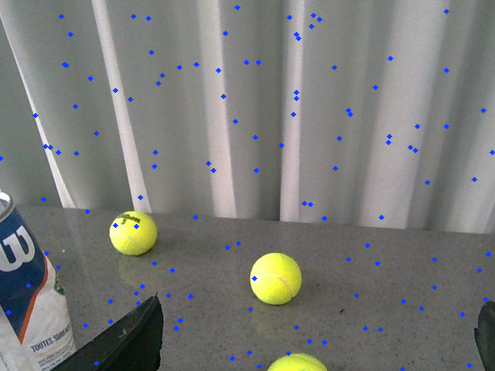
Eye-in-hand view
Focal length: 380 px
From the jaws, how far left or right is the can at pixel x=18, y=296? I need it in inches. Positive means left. 7.4
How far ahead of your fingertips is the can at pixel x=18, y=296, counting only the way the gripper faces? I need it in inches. 4.7
